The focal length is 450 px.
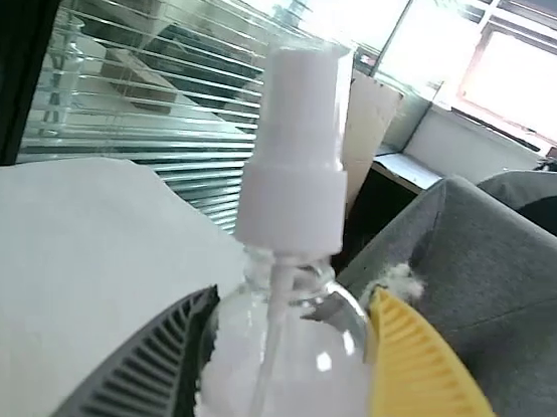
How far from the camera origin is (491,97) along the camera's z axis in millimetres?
2088

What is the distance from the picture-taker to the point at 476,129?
2.018 meters

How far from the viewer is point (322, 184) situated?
92 mm

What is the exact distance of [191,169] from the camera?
830 mm

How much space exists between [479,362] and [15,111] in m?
0.563

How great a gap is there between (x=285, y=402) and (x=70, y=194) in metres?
0.479

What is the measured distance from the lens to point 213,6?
0.677m

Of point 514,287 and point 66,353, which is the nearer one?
point 66,353

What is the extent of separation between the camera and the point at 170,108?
723 millimetres

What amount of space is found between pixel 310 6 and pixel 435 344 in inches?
33.50

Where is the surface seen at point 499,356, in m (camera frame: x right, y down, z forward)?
(0.234, 0.157, 0.490)

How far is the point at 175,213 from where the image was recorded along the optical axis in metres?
0.566

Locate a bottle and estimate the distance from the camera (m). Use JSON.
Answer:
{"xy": [282, 374], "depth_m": 0.094}

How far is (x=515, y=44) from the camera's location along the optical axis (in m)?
2.015

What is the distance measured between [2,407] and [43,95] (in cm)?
40.4

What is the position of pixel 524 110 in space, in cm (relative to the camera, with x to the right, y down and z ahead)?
(108.1, -43.4, 202.4)

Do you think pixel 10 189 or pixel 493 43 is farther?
pixel 493 43

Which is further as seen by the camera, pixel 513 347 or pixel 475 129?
pixel 475 129
